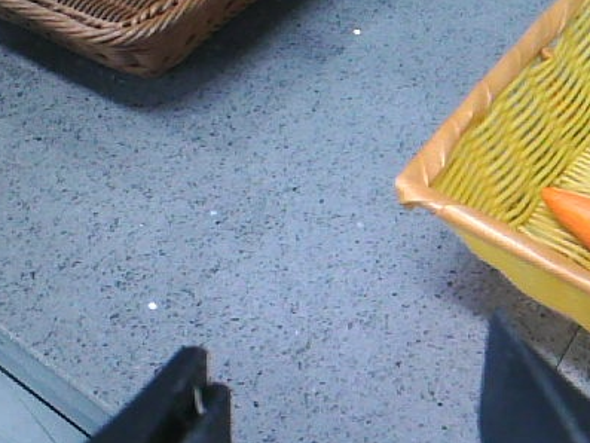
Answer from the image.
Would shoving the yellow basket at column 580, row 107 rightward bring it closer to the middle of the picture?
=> No
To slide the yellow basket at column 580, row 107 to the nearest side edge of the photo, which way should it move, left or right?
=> Right
